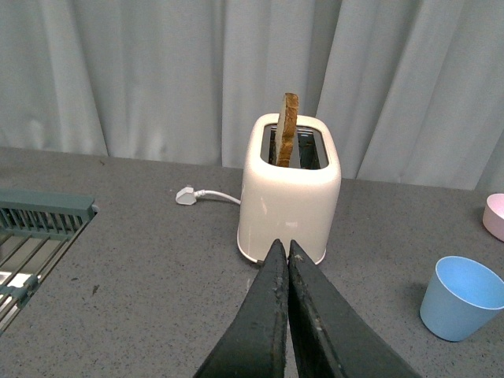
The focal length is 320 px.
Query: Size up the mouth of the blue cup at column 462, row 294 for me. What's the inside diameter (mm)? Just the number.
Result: 72
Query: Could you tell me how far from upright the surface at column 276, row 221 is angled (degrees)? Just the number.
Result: 2
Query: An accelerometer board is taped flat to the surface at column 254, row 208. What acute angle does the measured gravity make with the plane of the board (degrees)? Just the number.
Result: 3
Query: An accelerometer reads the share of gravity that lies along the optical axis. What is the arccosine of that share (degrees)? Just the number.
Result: 57
